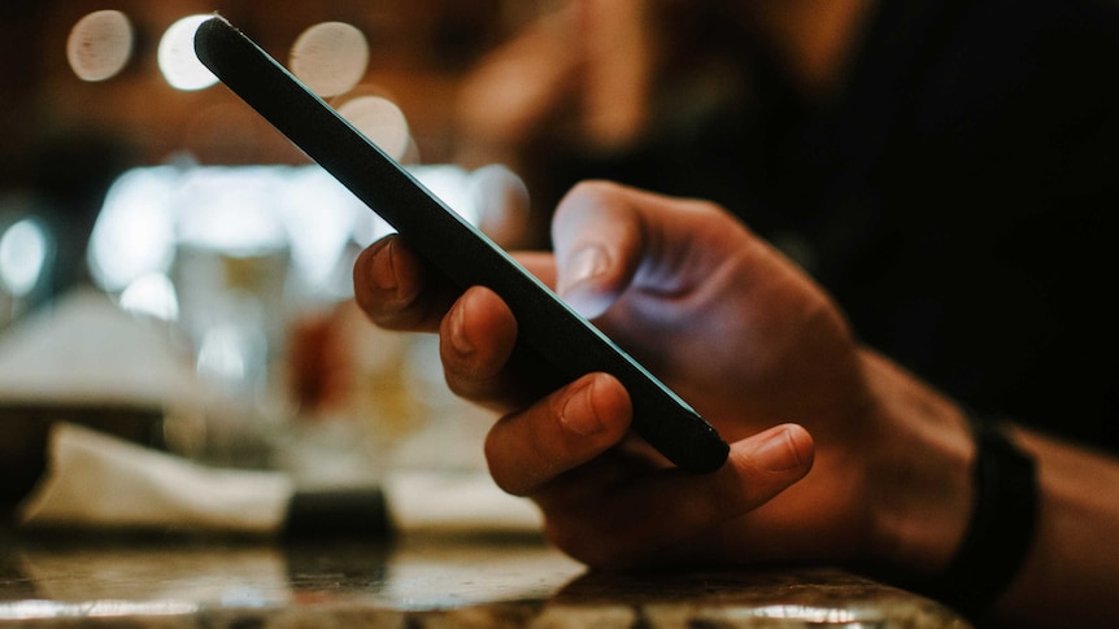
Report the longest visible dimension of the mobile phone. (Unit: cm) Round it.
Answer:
About 15cm
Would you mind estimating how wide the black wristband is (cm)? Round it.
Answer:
About 2cm
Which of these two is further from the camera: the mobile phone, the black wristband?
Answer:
The black wristband
